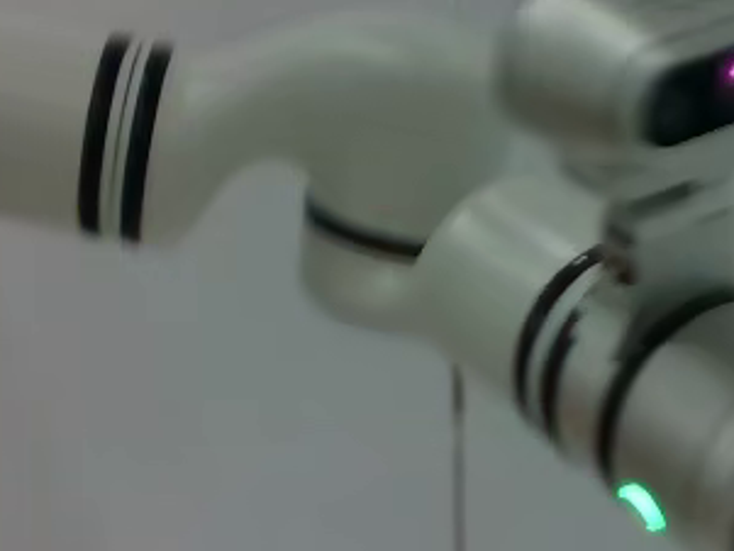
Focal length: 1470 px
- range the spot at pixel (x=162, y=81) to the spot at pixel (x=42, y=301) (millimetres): 318
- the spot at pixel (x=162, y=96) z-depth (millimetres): 443
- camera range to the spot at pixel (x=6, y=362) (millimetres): 739
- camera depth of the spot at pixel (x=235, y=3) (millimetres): 735
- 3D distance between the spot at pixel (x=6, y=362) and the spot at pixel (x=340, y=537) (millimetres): 186
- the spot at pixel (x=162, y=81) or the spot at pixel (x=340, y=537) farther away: spot at pixel (x=340, y=537)
